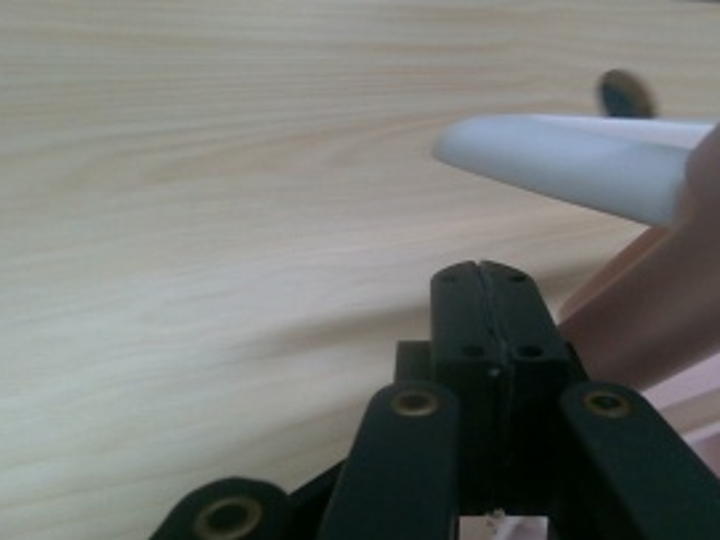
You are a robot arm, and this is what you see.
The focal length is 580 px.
Please tell me the depth of the spot at pixel (x=147, y=355) as seen from the camera. (in cm) Round it.
Answer:
That's 24 centimetres.
How far away from the viewer does the spot at pixel (x=208, y=168) sit? (in cm) Round it.
Answer:
About 27 centimetres.
Compute the depth of the spot at pixel (x=274, y=270) in camera coordinates. (in cm) Round it.
Answer:
27 centimetres.
Give the depth of the spot at pixel (x=423, y=429) relative to the camera. (in cm) Round it.
Answer:
Depth: 7 centimetres.
distance camera the spot at pixel (x=288, y=384)
(in cm) Round it.
Answer:
Depth: 26 centimetres.
